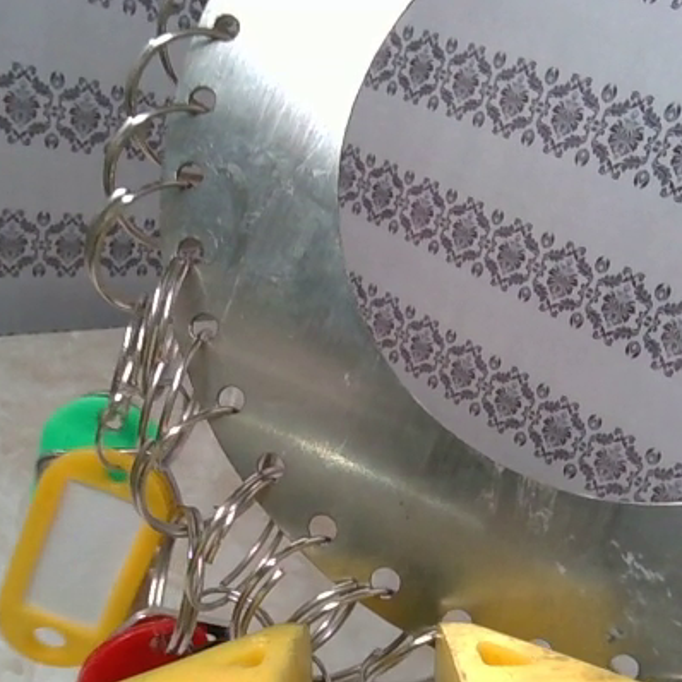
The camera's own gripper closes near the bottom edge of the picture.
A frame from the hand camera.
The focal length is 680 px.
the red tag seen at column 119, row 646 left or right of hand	Left.
